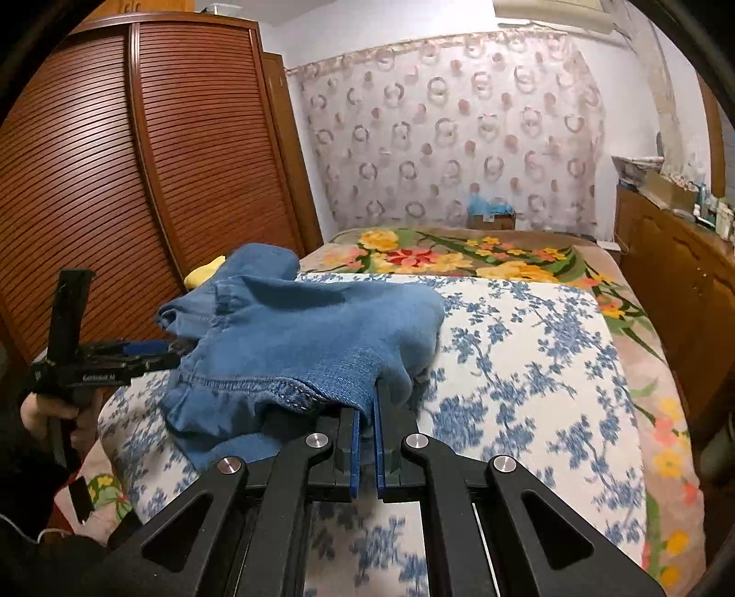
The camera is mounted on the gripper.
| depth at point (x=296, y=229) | 1.41 m. |
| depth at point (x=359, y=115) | 1.76 m. |
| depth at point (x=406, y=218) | 2.07 m. |
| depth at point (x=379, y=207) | 2.12 m. |
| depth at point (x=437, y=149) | 1.70 m. |
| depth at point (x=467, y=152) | 1.63 m. |
